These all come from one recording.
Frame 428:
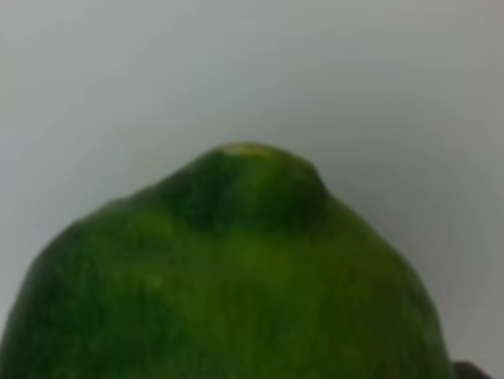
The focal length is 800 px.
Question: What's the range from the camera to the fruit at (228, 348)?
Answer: 8.7 cm.

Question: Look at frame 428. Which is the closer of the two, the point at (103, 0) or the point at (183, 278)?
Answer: The point at (183, 278).

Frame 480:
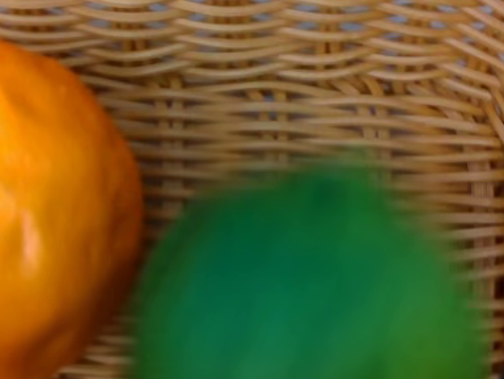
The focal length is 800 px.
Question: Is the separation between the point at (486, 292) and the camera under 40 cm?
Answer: Yes.

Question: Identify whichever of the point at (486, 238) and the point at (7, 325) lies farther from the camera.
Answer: The point at (486, 238).

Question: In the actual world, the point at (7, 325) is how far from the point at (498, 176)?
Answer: 13.1 cm.

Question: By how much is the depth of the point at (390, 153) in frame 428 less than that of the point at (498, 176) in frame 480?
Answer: 5.4 cm.

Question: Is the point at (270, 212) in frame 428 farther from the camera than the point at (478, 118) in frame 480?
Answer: No.

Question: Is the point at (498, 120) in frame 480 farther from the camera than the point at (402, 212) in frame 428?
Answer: Yes.

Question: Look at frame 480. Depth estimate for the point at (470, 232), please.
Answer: 21.0 cm.

